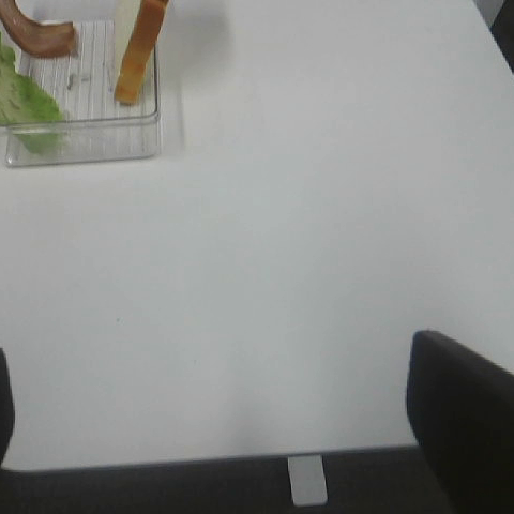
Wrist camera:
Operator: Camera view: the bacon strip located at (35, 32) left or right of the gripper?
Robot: left
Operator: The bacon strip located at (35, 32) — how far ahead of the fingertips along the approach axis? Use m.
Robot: 0.399
